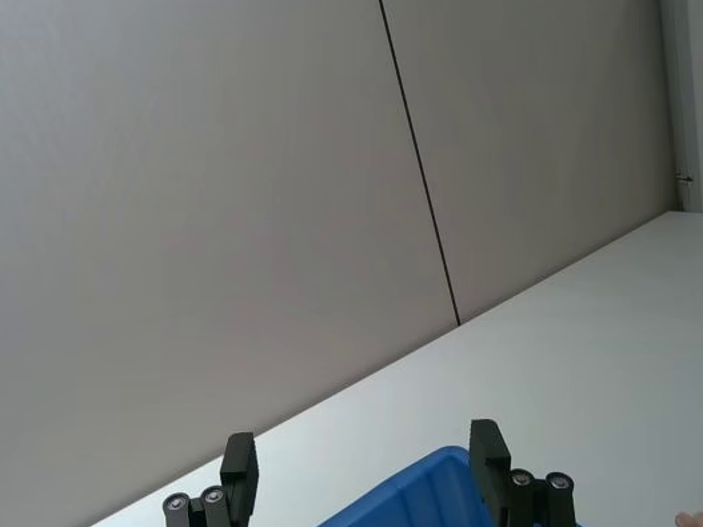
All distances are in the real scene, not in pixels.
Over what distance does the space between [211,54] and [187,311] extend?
24.6cm

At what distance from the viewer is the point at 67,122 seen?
0.440 meters

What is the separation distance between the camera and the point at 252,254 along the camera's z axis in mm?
534

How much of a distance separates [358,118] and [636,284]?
39.1cm

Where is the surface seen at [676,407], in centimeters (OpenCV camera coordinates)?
(26.7, 11.8, 43.6)

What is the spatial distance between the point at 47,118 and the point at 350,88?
0.292m

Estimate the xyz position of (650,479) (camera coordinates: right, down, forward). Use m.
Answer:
(0.212, 0.153, 0.375)

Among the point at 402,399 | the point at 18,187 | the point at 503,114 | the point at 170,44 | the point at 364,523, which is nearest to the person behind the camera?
the point at 364,523

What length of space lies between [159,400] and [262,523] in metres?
0.160

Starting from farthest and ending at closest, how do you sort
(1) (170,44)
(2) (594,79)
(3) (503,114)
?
(2) (594,79), (3) (503,114), (1) (170,44)

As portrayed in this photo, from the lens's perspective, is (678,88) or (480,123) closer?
(480,123)

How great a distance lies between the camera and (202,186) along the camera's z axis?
1.644ft

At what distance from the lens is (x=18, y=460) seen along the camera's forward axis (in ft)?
1.485

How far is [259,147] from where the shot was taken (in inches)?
20.57

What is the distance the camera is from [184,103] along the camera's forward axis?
1.586ft

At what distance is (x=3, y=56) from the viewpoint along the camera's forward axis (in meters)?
0.412

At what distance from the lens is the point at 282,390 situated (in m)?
0.571

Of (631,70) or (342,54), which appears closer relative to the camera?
(342,54)

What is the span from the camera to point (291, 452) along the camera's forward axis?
1.684ft

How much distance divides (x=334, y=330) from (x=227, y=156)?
0.221m

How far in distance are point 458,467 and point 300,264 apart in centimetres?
28.2

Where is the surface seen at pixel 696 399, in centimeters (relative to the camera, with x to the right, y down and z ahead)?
(28.4, 11.2, 43.7)

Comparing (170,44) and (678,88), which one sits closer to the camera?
(170,44)
